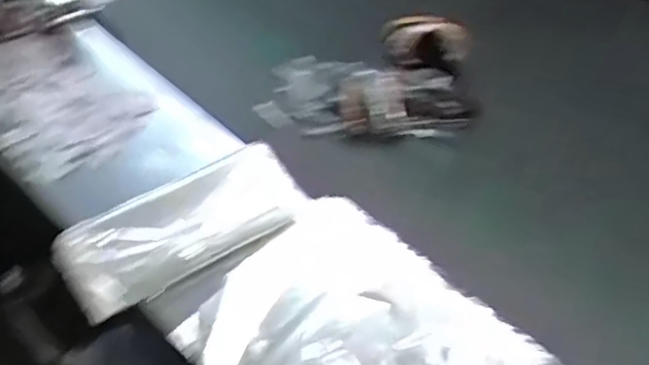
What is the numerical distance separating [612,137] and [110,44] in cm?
82.0

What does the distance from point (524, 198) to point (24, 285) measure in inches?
45.07

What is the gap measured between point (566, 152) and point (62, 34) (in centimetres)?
81.5

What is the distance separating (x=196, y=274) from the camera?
0.717 metres

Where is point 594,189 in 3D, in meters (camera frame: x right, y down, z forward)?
(0.439, 0.011, 0.996)

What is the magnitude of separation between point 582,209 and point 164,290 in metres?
0.684

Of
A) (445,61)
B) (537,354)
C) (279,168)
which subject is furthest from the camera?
(445,61)

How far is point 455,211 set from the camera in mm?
997

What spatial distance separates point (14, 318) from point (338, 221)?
3.152 feet

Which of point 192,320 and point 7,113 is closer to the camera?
point 192,320

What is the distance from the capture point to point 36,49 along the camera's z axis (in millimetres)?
965

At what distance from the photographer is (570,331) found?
41.46 inches

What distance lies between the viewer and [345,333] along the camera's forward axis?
0.675m

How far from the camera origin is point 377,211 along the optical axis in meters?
1.019

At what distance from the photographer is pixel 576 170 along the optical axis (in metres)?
0.976

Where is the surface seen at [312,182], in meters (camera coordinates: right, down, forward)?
(-0.019, -0.001, 0.986)

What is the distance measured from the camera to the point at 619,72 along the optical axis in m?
0.941

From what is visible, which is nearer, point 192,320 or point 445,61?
point 192,320

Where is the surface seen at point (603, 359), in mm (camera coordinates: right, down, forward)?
(468, 296, 1026)

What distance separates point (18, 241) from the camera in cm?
138.3

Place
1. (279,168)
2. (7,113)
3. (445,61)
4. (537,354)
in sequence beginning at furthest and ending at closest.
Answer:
1. (445,61)
2. (7,113)
3. (279,168)
4. (537,354)

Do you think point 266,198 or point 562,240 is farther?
point 562,240

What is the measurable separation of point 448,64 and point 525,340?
0.510 m
